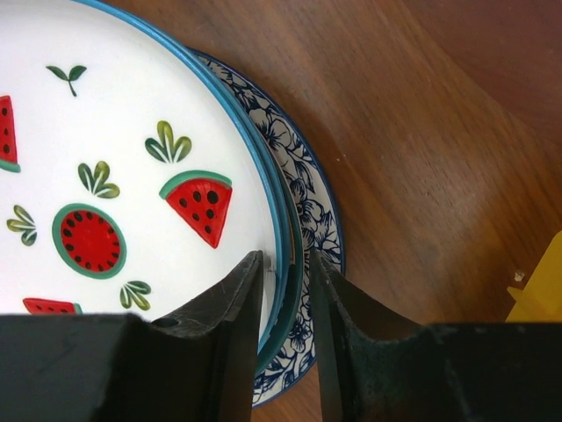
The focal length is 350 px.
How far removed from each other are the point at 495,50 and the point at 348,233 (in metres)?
0.107

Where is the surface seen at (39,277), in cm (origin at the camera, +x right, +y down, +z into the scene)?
(-13.4, 3.3, 18.5)

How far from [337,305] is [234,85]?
11.1 cm

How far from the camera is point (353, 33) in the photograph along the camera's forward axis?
0.160 meters

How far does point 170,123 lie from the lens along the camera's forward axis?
0.143 meters

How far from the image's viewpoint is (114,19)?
13.1 cm

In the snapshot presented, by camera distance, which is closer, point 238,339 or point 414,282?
point 238,339

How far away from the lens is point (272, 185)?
0.136 metres

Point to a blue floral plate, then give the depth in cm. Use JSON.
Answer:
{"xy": [309, 211], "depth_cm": 17.0}

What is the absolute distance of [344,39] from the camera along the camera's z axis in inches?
6.35

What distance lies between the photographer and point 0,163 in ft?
0.545

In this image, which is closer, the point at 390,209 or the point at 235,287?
the point at 235,287

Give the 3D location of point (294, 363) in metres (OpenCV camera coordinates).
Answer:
(0.004, 0.080, 0.188)

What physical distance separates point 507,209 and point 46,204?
22.6 centimetres

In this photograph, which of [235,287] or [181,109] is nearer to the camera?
[235,287]

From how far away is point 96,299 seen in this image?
18.3cm

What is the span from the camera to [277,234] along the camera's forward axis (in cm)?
13.8

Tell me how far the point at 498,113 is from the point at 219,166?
5.02 inches
